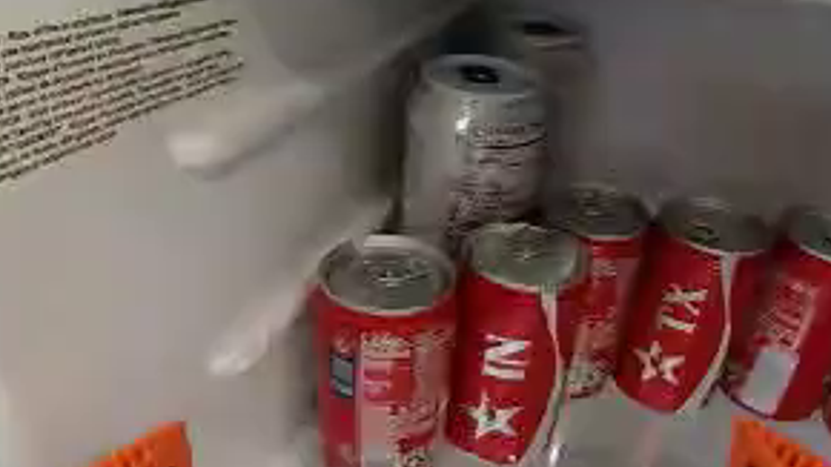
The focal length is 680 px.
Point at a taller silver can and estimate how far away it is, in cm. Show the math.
Pixel: (474, 104)
Endpoints: (405, 147), (542, 156)
Apparent size = √((542 - 405)² + (156 - 147)²) = 137 px
Real size ≈ 6.2 cm
Distance = focal length · real size / apparent size = 680 · 6.2 / 137 = 30.8 cm
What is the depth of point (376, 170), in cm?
33.1
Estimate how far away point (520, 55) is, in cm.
37.7
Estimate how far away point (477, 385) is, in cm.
29.3
